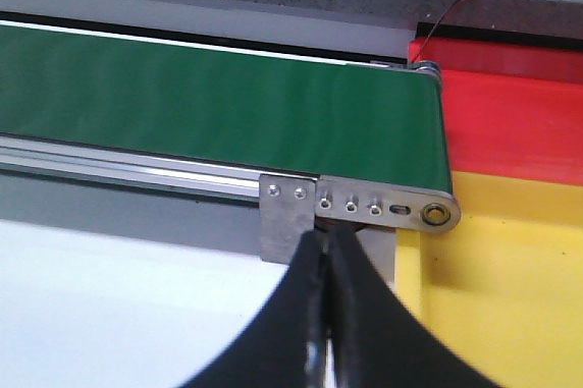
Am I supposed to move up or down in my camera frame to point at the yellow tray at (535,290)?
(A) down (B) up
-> (A)
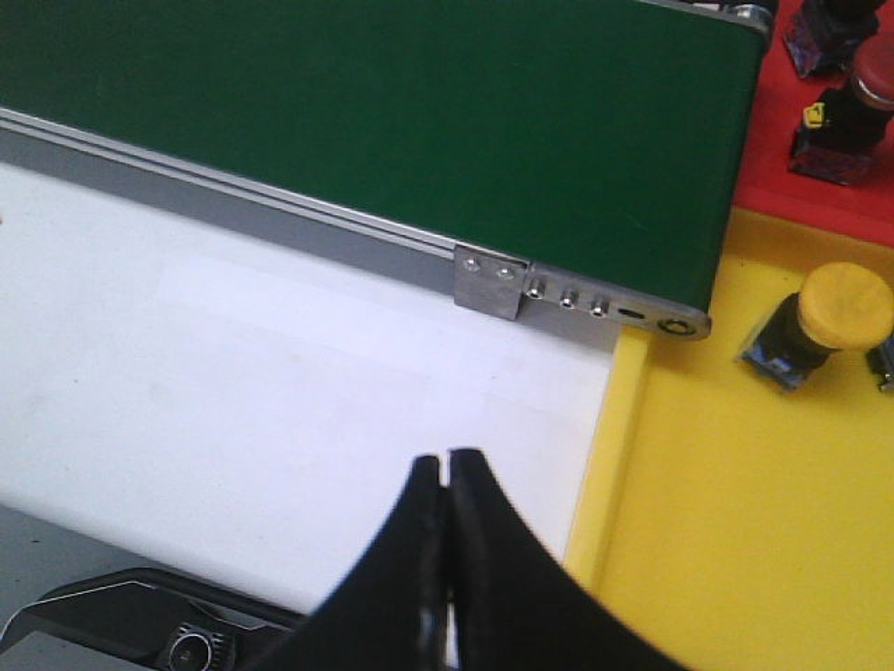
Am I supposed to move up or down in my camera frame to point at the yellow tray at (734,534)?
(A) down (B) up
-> (A)
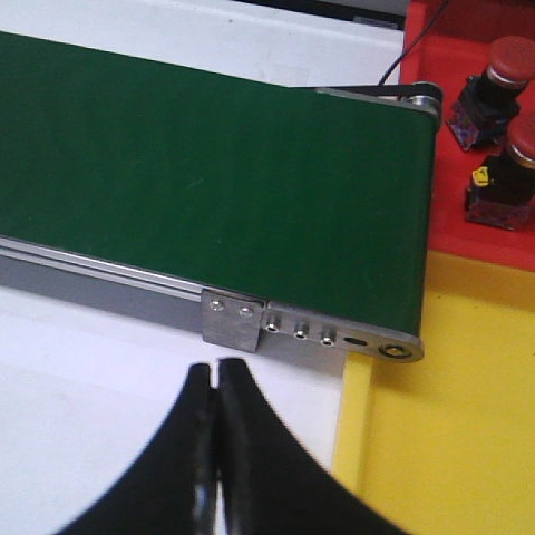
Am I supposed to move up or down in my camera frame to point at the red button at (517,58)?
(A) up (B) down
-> (A)
